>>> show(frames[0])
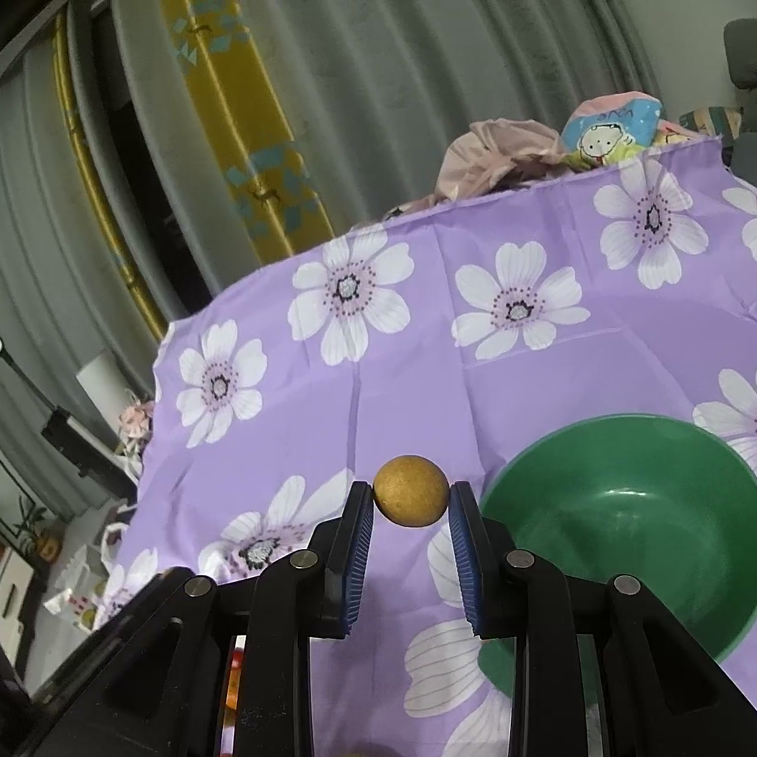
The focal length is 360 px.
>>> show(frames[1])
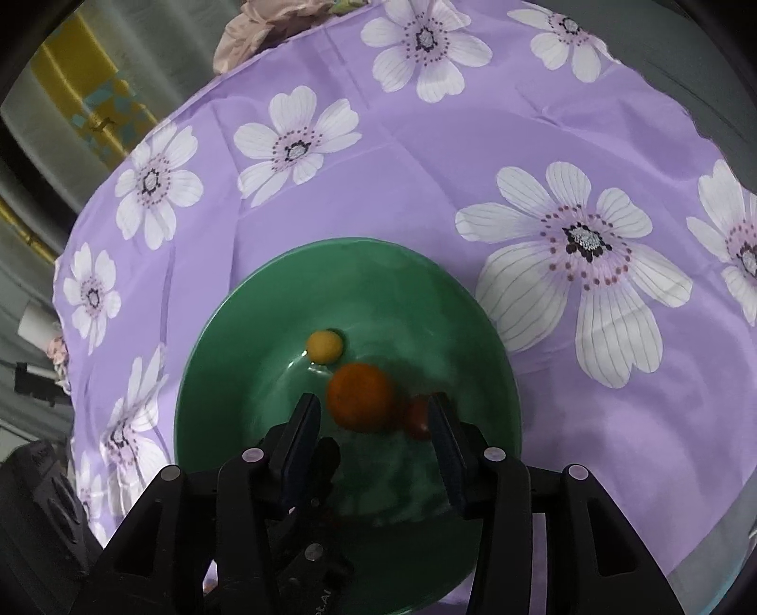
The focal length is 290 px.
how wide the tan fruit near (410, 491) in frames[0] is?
2.5 cm
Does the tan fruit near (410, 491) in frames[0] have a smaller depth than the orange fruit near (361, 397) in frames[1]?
yep
